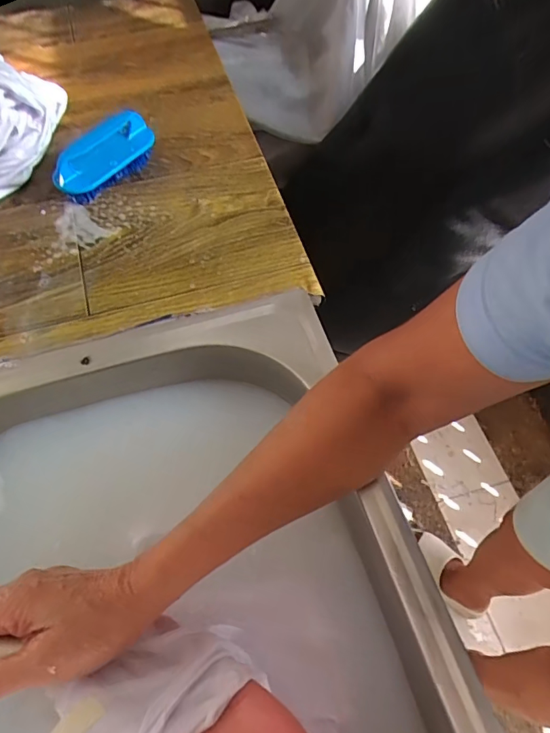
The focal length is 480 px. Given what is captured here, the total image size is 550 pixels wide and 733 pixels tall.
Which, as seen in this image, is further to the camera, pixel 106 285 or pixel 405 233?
pixel 405 233

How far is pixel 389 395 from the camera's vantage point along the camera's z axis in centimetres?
31.6

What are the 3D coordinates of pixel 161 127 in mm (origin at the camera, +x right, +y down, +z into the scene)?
(-140, -297, 590)

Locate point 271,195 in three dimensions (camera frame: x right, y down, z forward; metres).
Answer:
(-0.003, -0.188, 0.522)

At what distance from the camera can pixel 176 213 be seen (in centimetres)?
51.0

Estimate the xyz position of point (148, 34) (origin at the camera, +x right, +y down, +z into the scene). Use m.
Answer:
(-0.183, -0.479, 0.686)

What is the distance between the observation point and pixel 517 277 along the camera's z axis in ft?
0.732

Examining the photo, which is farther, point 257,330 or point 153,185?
point 153,185

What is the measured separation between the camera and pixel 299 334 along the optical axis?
0.429 m

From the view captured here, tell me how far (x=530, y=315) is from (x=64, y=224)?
0.460m

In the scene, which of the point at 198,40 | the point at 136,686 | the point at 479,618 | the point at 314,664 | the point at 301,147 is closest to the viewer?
the point at 136,686

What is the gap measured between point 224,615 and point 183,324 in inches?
9.56

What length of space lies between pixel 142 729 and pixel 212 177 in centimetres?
49.7

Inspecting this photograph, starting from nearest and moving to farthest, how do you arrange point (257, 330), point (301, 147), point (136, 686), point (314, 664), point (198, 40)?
point (136, 686) → point (314, 664) → point (257, 330) → point (198, 40) → point (301, 147)

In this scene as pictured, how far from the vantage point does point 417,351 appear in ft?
0.959

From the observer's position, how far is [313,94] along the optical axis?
104.8 cm

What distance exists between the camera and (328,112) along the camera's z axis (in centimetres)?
106.1

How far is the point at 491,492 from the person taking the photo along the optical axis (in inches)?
46.55

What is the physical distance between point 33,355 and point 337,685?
1.176 ft

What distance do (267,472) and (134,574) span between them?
0.344ft

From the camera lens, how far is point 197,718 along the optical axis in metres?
0.267

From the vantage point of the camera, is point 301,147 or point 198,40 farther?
point 301,147

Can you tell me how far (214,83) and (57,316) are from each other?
40.5 cm
